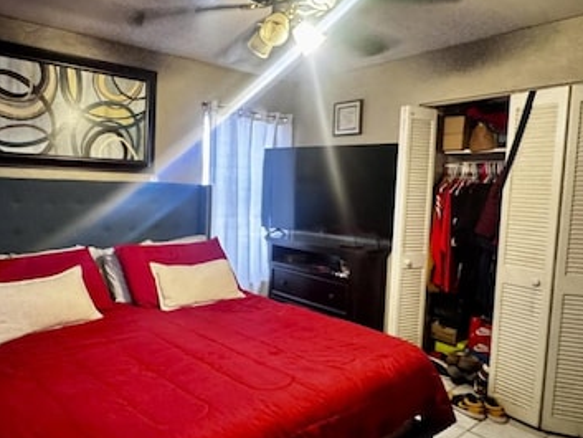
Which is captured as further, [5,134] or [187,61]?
[187,61]

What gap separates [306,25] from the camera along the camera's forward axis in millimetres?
2300

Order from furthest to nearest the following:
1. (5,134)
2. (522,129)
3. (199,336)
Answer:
(522,129)
(5,134)
(199,336)

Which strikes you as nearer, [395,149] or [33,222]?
[33,222]

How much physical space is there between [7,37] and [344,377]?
267 cm

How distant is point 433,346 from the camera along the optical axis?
144 inches

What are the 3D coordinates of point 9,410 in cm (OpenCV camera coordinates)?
(-89, 60, 123)

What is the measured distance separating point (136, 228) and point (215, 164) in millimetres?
886

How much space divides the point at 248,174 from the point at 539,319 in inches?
90.4

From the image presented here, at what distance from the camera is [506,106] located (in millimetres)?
3458

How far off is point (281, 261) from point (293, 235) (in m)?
0.28

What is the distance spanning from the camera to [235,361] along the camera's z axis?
1.77 metres

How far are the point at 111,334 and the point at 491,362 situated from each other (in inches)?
94.2

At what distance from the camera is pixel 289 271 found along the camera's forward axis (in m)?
3.79

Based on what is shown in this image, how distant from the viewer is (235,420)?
52.9 inches

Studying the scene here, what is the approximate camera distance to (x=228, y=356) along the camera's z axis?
1.82 metres

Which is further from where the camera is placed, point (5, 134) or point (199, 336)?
point (5, 134)

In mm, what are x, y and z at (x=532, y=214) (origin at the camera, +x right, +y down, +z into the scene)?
(1380, -28, 2846)

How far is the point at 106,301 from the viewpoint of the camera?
7.66 ft

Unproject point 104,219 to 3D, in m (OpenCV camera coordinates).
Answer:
(-1.32, 0.00, 2.87)

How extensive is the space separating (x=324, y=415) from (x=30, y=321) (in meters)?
1.39

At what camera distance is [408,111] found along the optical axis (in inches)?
128

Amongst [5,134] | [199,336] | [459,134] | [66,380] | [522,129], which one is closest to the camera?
[66,380]
